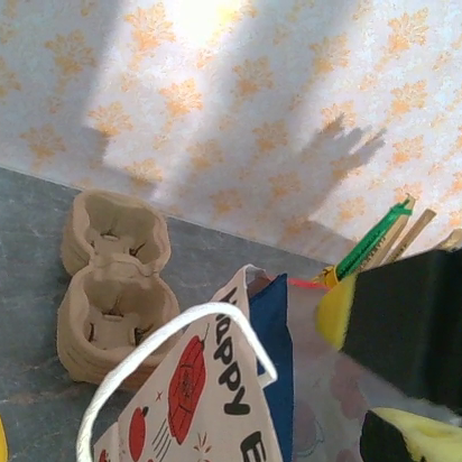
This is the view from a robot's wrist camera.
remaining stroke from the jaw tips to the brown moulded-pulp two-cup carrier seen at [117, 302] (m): 0.309
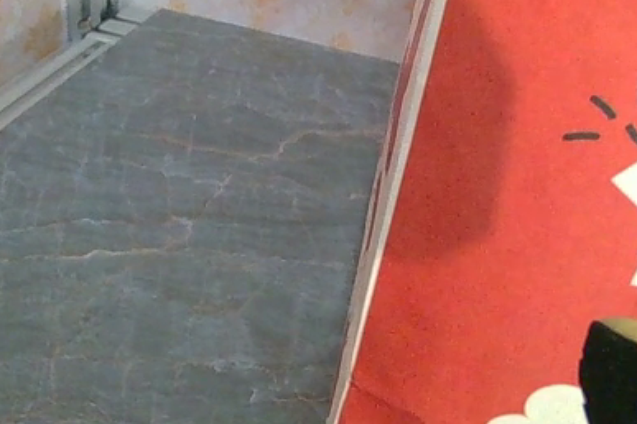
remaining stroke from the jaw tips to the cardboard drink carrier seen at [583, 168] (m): 0.040
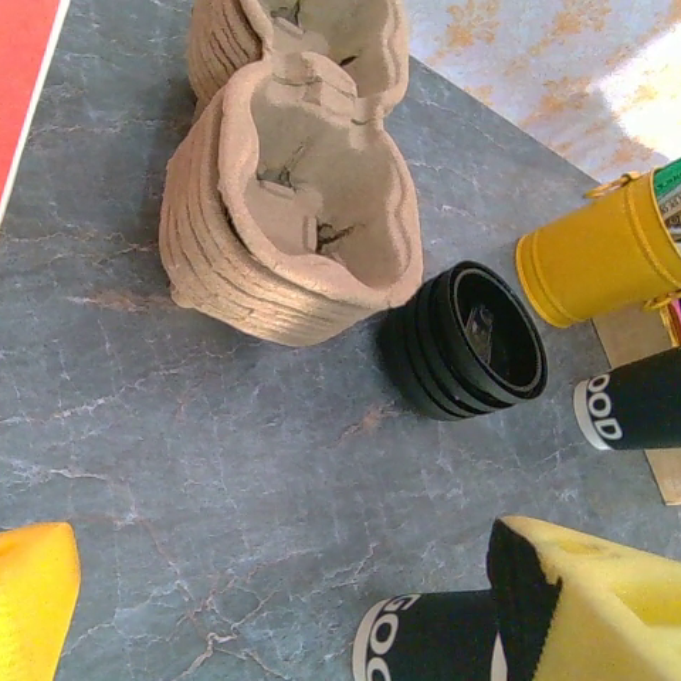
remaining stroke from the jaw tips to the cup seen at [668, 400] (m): 0.281
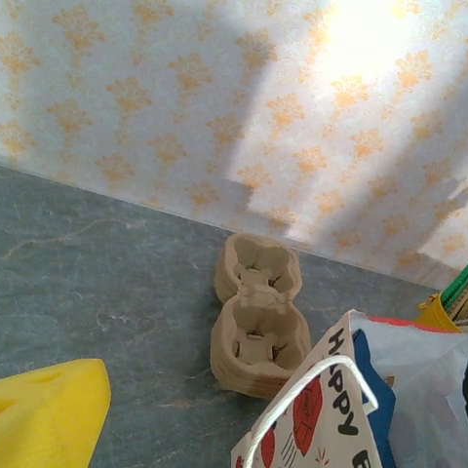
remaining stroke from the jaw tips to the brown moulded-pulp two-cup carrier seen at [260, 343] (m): 0.294
